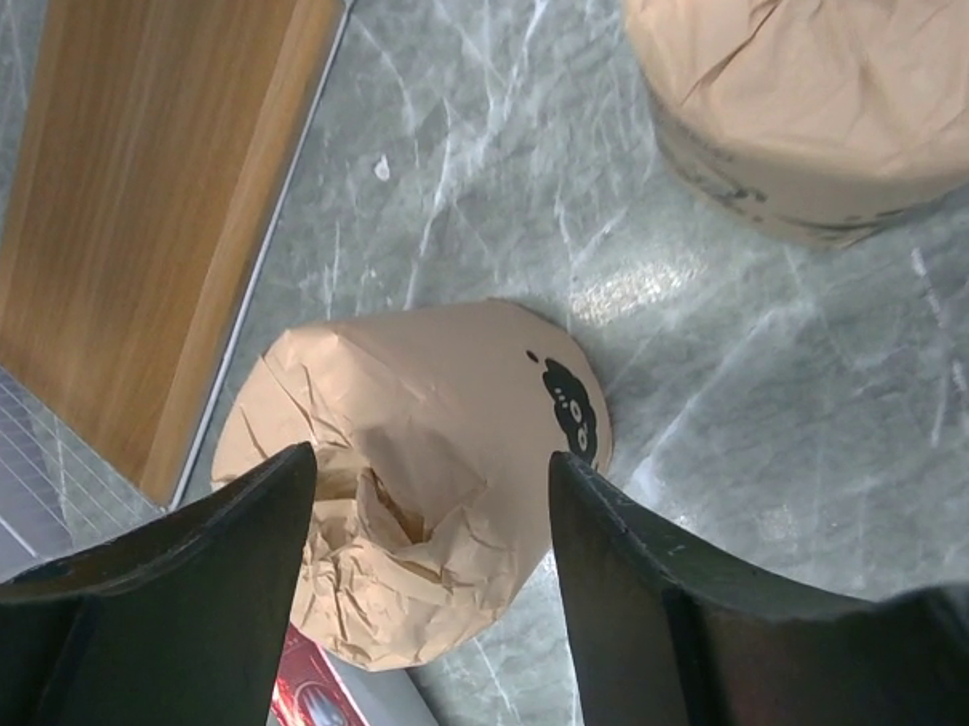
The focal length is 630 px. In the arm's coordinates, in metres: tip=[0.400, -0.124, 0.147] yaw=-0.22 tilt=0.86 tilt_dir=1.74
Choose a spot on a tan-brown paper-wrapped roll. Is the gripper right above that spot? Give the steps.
Tan-brown paper-wrapped roll: at (433, 412)
Spot straight below the gripper: (468, 445)
Error right in the image ≈ -0.008 m
Error up in the image ≈ 0.009 m
Image right, in the arm's axes = (cos(yaw), sin(yaw)) = (cos(-0.22), sin(-0.22)) = (0.976, -0.218)
Image up, in the arm's axes = (-sin(yaw), cos(yaw)) = (0.218, 0.976)
Move = error right × image right + error up × image up = -0.008 × (0.976, -0.218) + 0.009 × (0.218, 0.976) = (-0.006, 0.011) m
New position = tip + move = (0.400, -0.124) + (-0.006, 0.011) = (0.394, -0.113) m
Distance to move = √((-0.006)² + 0.011²) = 0.013 m
Lined up (within 0.02 m)? 0.013 < 0.02, so yes
